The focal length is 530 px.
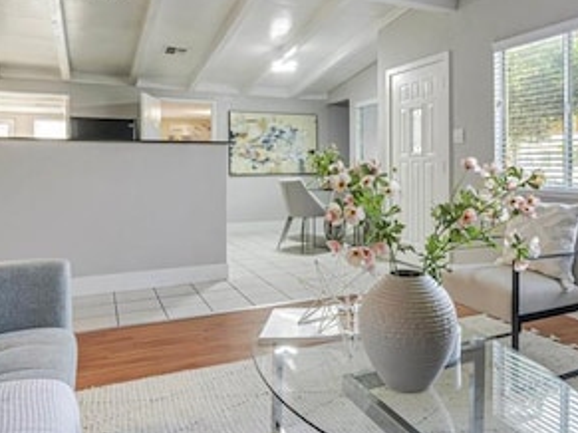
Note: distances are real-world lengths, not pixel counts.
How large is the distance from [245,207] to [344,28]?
3443 mm

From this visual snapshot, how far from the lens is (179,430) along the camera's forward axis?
217cm

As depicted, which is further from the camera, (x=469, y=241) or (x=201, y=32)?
(x=201, y=32)

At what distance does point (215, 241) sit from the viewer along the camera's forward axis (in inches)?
186

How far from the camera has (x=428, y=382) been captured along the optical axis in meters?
1.50

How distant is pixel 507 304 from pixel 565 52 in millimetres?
1923

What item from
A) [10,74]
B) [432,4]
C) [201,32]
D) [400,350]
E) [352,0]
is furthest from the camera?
[10,74]

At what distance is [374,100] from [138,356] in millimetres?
5390

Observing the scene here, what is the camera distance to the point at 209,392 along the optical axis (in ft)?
8.18

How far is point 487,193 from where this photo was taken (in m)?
1.55

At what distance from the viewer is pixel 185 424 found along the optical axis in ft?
7.27

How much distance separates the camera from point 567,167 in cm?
332

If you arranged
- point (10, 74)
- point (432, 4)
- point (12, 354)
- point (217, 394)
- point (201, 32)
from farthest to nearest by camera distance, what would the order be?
point (10, 74), point (201, 32), point (432, 4), point (217, 394), point (12, 354)

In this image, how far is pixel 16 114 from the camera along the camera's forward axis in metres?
8.03

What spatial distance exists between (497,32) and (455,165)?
1125mm

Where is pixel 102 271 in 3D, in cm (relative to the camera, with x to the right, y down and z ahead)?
(-136, 38, 438)

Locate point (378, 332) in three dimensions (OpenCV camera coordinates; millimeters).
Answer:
(255, 310, 1476)

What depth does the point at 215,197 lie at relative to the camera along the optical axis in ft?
15.4

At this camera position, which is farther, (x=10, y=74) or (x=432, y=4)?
(x=10, y=74)

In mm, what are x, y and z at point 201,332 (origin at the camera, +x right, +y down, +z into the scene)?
(-477, 660, 3344)

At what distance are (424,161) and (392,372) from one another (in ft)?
11.5

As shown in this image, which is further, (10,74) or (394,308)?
(10,74)

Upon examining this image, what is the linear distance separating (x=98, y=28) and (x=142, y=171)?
2.30 metres
